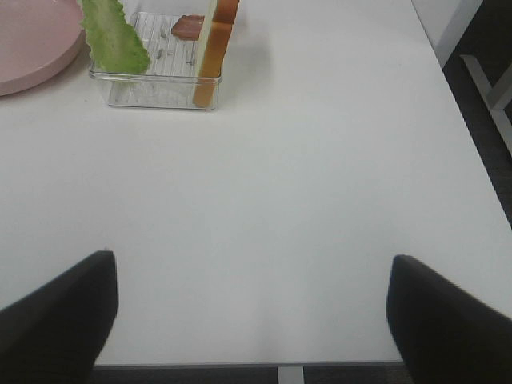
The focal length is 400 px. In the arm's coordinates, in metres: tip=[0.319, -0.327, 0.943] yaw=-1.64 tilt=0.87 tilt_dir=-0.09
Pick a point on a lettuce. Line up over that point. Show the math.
Lettuce: at (117, 35)
Where the gripper would land: (241, 354)
Gap right in the picture ≈ -0.146 m
Gap up in the picture ≈ 0.333 m
Picture right, in the arm's axes = (cos(yaw), sin(yaw)) = (cos(-1.64), sin(-1.64)) = (-0.069, -0.998)
Picture up, in the arm's axes = (-sin(yaw), cos(yaw)) = (0.998, -0.069)
Move = gap right · picture right + gap up · picture up = -0.146 · (-0.069, -0.998) + 0.333 · (0.998, -0.069) = (0.342, 0.123) m
New position = tip + move = (0.319, -0.327) + (0.342, 0.123) = (0.661, -0.204) m
Length of the move = √(0.342² + 0.123²) = 0.363 m
Lined up before the move (within 0.02 m)? 0.363 ≥ 0.02, so no
